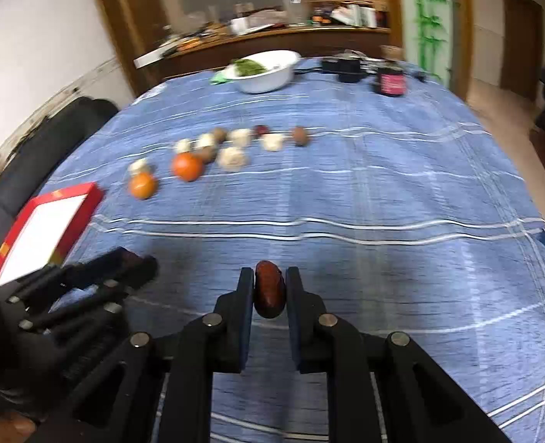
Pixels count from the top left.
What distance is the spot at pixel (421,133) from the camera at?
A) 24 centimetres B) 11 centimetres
A)

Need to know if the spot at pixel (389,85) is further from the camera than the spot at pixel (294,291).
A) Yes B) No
A)

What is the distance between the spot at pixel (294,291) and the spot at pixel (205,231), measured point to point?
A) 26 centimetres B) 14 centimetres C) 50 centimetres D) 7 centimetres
B)

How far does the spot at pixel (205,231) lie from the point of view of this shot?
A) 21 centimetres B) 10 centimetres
A)

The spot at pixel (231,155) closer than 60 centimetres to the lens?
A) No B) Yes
B)

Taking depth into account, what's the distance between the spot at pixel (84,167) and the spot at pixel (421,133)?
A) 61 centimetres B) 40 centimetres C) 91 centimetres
A)

